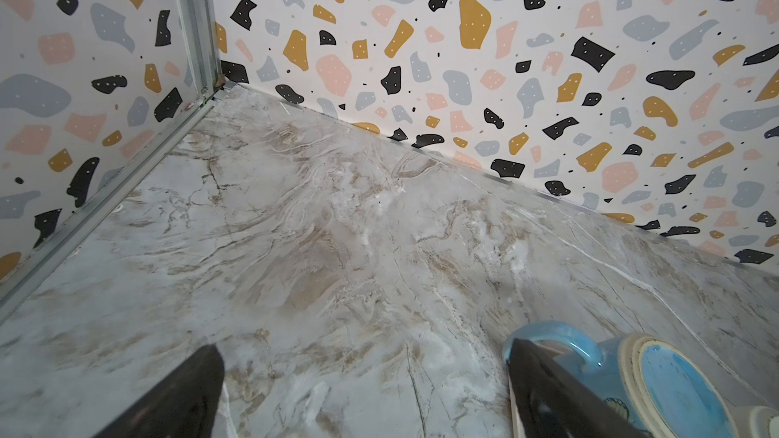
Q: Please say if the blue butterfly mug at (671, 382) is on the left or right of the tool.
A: right
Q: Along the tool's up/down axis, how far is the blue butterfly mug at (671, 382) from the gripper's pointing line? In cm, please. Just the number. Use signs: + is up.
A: -11.9
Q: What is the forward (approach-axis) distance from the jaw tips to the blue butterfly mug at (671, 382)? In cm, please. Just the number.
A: 6.6
